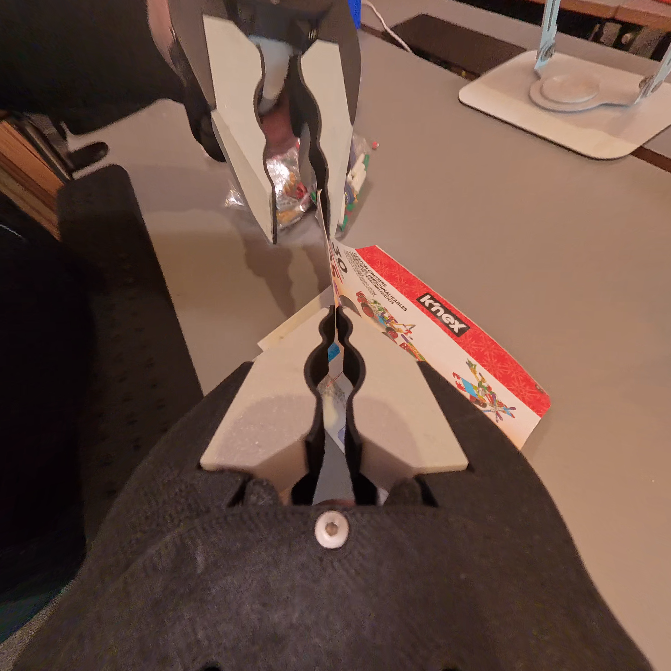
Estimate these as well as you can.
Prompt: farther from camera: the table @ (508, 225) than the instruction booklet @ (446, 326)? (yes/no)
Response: Yes.

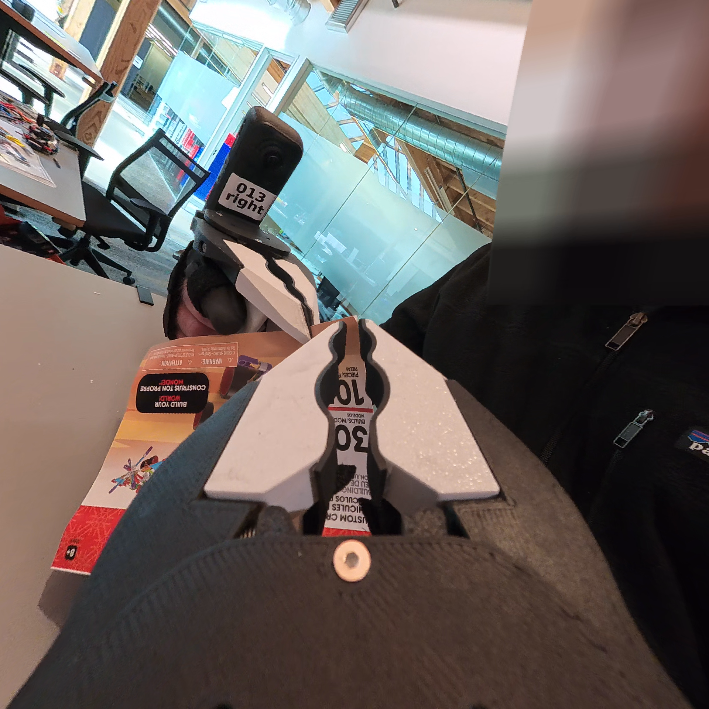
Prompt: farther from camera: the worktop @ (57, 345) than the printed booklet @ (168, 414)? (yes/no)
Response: Yes.

